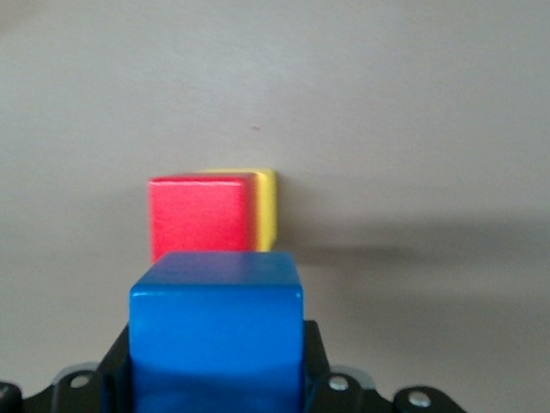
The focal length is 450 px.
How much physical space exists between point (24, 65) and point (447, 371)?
38.8cm

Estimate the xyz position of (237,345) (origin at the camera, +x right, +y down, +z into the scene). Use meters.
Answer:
(-0.011, 0.040, 0.131)

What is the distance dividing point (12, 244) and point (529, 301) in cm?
38.9

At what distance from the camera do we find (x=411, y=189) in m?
0.307

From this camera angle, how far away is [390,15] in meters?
0.293

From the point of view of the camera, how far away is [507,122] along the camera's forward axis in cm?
29.4

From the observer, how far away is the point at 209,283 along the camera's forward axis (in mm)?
134

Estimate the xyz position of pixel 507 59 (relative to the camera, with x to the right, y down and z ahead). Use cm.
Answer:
(15.1, -9.6, 28.8)

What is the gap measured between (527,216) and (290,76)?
7.26 inches

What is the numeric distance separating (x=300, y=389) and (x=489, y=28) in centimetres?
26.5

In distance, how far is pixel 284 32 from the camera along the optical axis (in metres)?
0.303

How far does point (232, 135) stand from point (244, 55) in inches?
2.26

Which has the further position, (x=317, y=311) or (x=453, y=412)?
(x=317, y=311)

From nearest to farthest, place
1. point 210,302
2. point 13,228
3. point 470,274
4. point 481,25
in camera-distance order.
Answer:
point 210,302 → point 481,25 → point 470,274 → point 13,228

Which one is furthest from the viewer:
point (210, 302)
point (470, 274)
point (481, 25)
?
point (470, 274)

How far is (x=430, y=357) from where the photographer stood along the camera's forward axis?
1.056ft

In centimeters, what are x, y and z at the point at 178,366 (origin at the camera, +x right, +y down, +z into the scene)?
(-2.8, 4.7, 13.1)

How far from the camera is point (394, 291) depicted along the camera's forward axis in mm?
318

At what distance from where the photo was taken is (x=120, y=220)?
337 mm

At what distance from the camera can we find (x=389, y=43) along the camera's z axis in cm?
29.6

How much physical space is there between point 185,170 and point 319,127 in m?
0.103

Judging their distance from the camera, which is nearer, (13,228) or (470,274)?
(470,274)

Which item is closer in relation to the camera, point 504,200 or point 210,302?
point 210,302
